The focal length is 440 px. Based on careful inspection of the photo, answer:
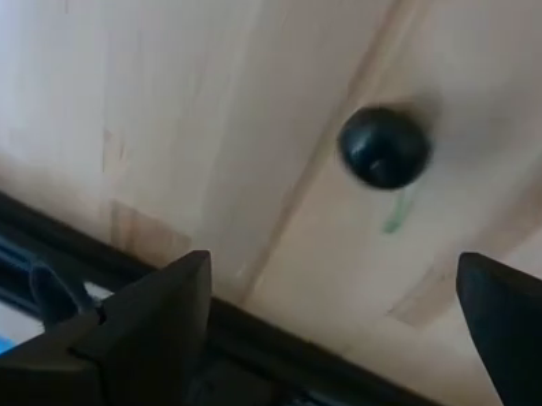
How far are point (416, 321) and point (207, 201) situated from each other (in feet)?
0.33

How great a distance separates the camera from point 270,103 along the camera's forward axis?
0.455ft

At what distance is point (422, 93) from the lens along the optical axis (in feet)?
0.39

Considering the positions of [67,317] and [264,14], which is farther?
[67,317]

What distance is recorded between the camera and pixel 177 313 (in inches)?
3.33

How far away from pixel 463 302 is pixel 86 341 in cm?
8.2

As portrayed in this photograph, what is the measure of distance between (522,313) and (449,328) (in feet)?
0.36

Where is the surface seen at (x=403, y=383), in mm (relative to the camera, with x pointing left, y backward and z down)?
(-66, -219, 90)

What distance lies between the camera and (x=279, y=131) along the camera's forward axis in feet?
0.47

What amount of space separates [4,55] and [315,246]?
0.442 feet

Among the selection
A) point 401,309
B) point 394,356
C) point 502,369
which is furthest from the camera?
point 394,356

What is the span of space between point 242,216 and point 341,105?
0.07 meters

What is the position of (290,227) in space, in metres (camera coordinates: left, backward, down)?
(-0.008, -0.172, 0.009)

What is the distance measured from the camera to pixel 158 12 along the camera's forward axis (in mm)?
131

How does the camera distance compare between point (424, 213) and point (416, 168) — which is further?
point (424, 213)

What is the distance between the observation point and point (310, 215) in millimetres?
164

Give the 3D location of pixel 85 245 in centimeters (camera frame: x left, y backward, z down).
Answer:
(9.0, -22.2, 2.1)

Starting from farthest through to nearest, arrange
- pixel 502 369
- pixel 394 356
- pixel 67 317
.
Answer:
pixel 67 317
pixel 394 356
pixel 502 369

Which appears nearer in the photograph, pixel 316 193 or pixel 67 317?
pixel 316 193

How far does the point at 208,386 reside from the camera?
19.3cm

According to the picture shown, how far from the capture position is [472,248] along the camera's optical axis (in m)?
0.15

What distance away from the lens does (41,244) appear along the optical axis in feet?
0.73

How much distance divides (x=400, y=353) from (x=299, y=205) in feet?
0.31
